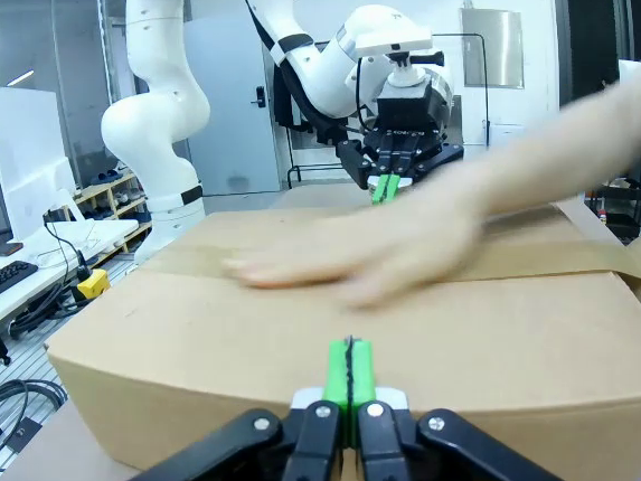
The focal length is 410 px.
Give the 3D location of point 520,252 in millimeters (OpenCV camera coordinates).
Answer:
(137, 7, 250)

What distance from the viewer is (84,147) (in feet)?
9.792

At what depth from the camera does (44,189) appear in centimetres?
88.0

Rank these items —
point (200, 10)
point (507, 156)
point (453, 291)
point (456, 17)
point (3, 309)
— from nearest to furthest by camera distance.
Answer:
point (453, 291) < point (507, 156) < point (3, 309) < point (456, 17) < point (200, 10)

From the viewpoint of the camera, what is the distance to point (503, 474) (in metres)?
0.076

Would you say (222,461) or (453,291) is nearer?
(222,461)

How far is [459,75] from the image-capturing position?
3432 mm

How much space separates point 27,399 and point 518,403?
608 mm

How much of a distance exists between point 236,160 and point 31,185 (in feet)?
10.523

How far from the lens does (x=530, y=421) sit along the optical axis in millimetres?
131

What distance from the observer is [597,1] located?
8.677 feet

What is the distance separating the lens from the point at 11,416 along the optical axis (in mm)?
446

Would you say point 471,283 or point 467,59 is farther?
point 467,59

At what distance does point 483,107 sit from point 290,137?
1997 millimetres

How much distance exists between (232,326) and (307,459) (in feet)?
0.426

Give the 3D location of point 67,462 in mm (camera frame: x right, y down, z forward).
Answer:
(-198, 170, 230)

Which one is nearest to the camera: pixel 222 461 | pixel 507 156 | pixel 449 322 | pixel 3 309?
pixel 222 461

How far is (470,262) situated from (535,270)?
0.043 m

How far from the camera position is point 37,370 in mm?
559

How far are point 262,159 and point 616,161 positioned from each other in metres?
3.803

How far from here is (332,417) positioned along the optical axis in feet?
0.345

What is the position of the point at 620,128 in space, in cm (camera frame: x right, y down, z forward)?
(23.9, -9.3, 24.6)

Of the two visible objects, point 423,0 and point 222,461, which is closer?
point 222,461
